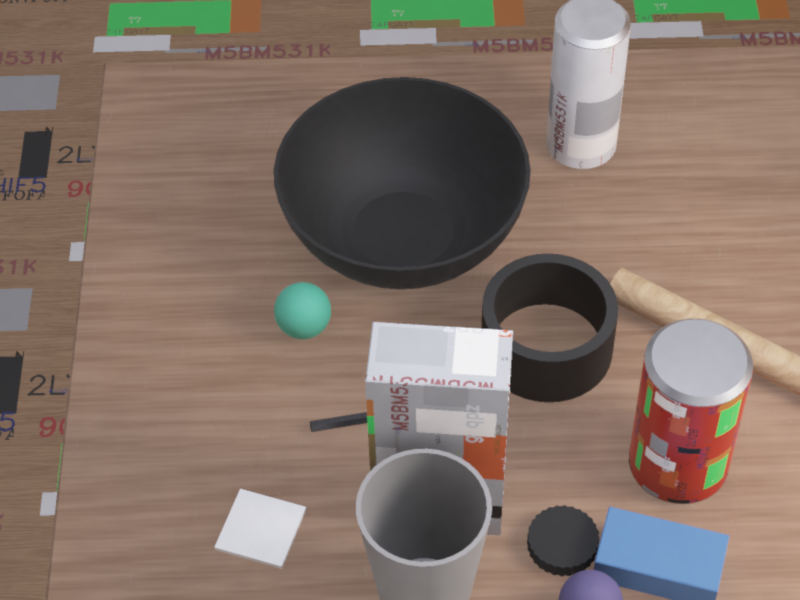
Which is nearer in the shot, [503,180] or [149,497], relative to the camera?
[149,497]

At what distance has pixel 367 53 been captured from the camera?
238.5 cm

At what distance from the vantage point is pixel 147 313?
128.3cm

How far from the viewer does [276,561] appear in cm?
115.6

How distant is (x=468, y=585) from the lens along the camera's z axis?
3.580ft

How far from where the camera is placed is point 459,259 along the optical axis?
48.00 inches

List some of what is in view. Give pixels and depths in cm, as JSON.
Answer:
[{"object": "box", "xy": [661, 556], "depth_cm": 113.1}, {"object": "tile", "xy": [260, 528], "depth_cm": 117.1}]

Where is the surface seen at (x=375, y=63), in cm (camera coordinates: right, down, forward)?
(-1.9, -18.7, 143.1)

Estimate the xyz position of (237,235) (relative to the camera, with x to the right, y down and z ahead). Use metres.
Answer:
(-0.119, -0.047, 1.326)

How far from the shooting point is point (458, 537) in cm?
112.4

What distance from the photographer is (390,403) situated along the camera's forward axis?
105.9cm

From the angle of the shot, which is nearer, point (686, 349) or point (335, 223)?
point (686, 349)

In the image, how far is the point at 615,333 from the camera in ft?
4.034

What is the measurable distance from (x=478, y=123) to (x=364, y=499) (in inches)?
14.26

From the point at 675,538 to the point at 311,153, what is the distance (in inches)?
15.51

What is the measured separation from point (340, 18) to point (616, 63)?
3.917ft

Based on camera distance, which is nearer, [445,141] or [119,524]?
[119,524]

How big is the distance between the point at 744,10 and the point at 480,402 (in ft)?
4.933
